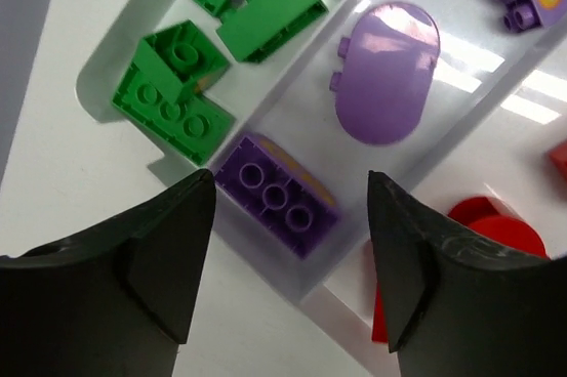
How far should the jaws open to grab the plain purple lego at [390, 53]?
A: 4.3 inches
B: 1.5 inches
C: 2.5 inches
D: 0.8 inches
Answer: B: 1.5 inches
How long is the plain purple lego at [390, 53], as best you can tell?
A: 2.4 inches
B: 4.8 inches
C: 3.4 inches
Answer: A: 2.4 inches
Range to the plain purple lego at [390, 53]?
A: 3.2 inches
B: 6.7 inches
Answer: B: 6.7 inches
